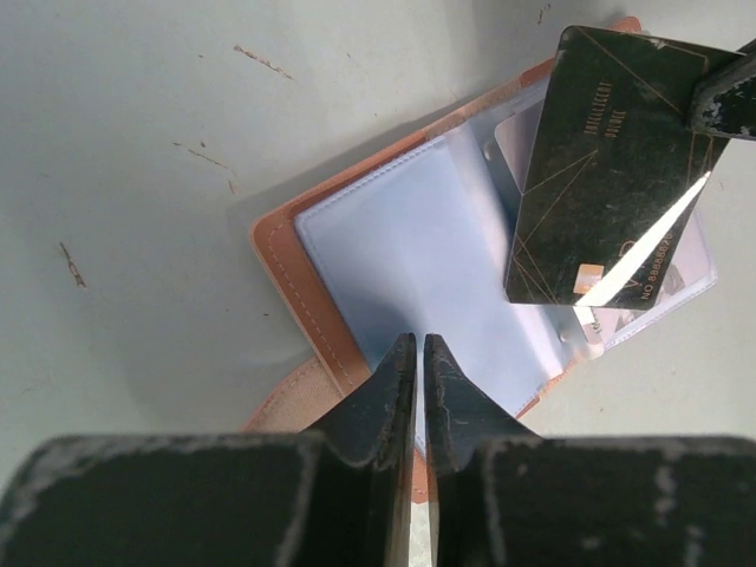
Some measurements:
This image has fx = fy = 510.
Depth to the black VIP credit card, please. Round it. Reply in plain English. The black VIP credit card lies at roughly 15 cm from the camera.
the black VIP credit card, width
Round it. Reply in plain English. The black VIP credit card measures 5 cm across.
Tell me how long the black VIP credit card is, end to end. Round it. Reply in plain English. The span of the black VIP credit card along its longest direction is 8 cm.
